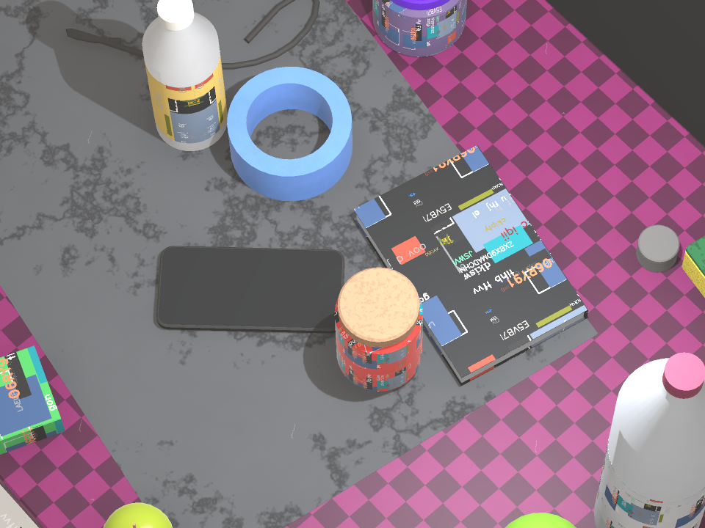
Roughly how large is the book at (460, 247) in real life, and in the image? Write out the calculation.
Physical size ~ 18.5 cm
Endpoints: (415, 177), (526, 350)
Apparent size = sqrt((526 - 415)**2 + (350 - 177)**2) = 206 px
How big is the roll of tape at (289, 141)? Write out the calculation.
Physical size ~ 11.9 cm
Endpoints: (289, 67), (289, 200)
Apparent size = 200 - 67 = 133 px
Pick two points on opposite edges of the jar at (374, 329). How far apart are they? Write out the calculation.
Physical size ~ 7.2 cm
Endpoints: (335, 329), (422, 329)
Apparent size = 422 - 335 = 87 px
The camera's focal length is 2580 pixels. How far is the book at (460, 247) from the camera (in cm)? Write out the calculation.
Distance = focal length * physical size / apparent size = 2580 * 18.5 / 206 = 231.7 cm
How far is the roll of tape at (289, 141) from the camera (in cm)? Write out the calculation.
Distance = focal length * physical size / apparent size = 2580 * 11.9 / 133 = 230.8 cm
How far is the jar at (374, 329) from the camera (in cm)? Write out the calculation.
Distance = focal length * physical size / apparent size = 2580 * 7.2 / 87 = 213.5 cm
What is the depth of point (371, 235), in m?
2.25
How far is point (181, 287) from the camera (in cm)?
224.0
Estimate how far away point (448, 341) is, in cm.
220.3
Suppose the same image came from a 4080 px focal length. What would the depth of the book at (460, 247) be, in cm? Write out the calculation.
Distance = focal length * physical size / apparent size = 4080 * 18.5 / 206 = 366.4 cm
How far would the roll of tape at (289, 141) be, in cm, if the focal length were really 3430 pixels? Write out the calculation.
Distance = focal length * physical size / apparent size = 3430 * 11.9 / 133 = 306.9 cm
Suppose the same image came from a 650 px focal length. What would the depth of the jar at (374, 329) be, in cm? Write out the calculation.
Distance = focal length * physical size / apparent size = 650 * 7.2 / 87 = 53.8 cm
